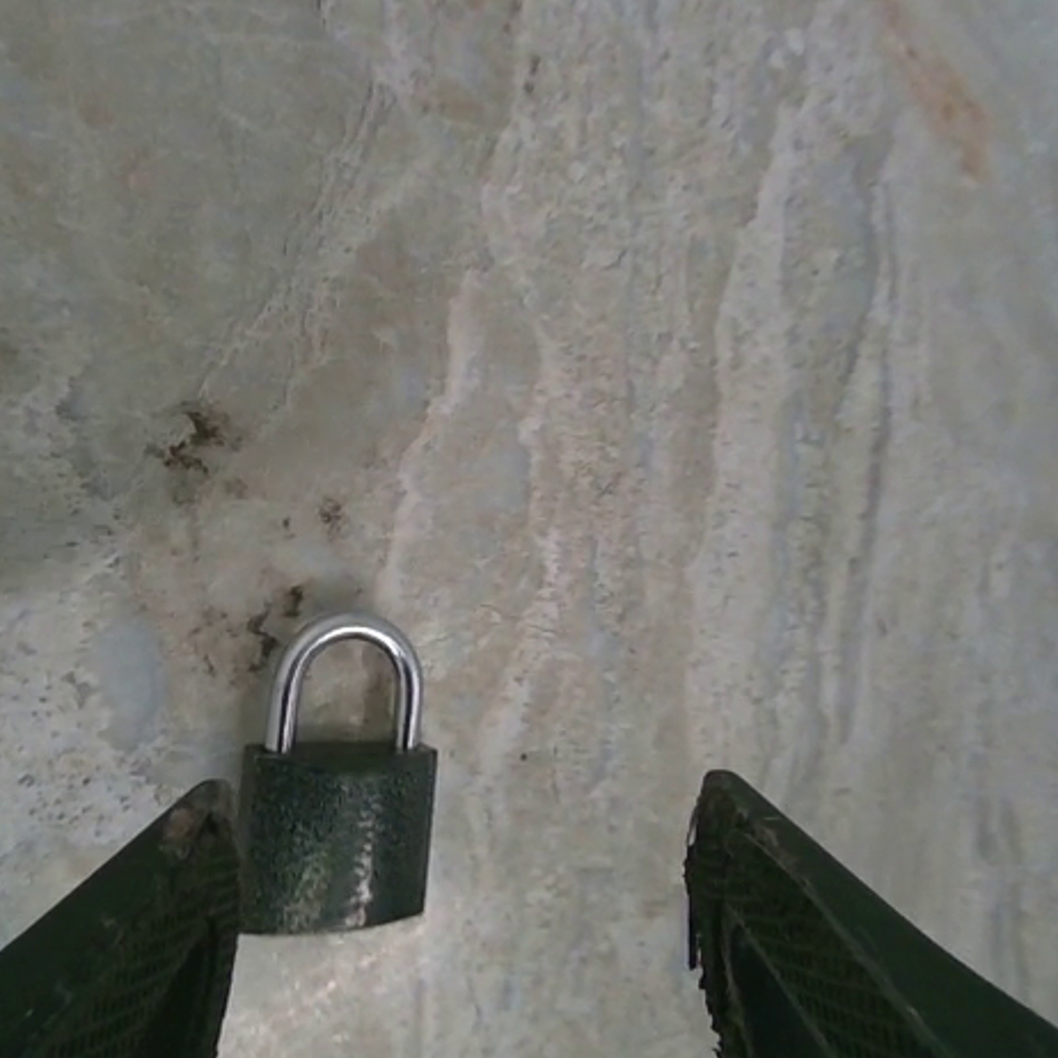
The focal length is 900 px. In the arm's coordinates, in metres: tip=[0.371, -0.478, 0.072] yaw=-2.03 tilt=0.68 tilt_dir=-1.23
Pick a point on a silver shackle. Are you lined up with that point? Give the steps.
Silver shackle: at (351, 626)
Where the gripper would land if it went straight down: (294, 718)
Gap right in the image ~ 0.010 m
Gap up in the image ~ 0.014 m
Image right, in the arm's axes = (cos(yaw), sin(yaw)) = (cos(-2.03), sin(-2.03)) = (-0.443, -0.896)
Image up, in the arm's axes = (-sin(yaw), cos(yaw)) = (0.896, -0.443)
Move = gap right * image right + gap up * image up = 0.010 * (-0.443, -0.896) + 0.014 * (0.896, -0.443) = (0.008, -0.015) m
Target = tip + move = (0.371, -0.478) + (0.008, -0.015) = (0.379, -0.493) m
Distance to move = sqrt(0.008**2 + (-0.015)**2) = 0.017 m
Lined up (within 0.02 m)? 0.017 < 0.02, so yes
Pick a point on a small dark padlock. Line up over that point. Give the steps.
Small dark padlock: at (335, 811)
Where the gripper would land if it went straight down: (294, 718)
Gap right in the image ~ 0.005 m
Gap up in the image ~ -0.014 m
Image right, in the arm's axes = (cos(yaw), sin(yaw)) = (cos(-2.03), sin(-2.03)) = (-0.443, -0.896)
Image up, in the arm's axes = (-sin(yaw), cos(yaw)) = (0.896, -0.443)
Move = gap right * image right + gap up * image up = 0.005 * (-0.443, -0.896) + (-0.014) * (0.896, -0.443) = (-0.015, 0.002) m
Target = tip + move = (0.371, -0.478) + (-0.015, 0.002) = (0.356, -0.476) m
Distance to move = sqrt((-0.015)**2 + 0.002**2) = 0.015 m
Lined up before moving (within 0.02 m)? 0.015 < 0.02, so yes
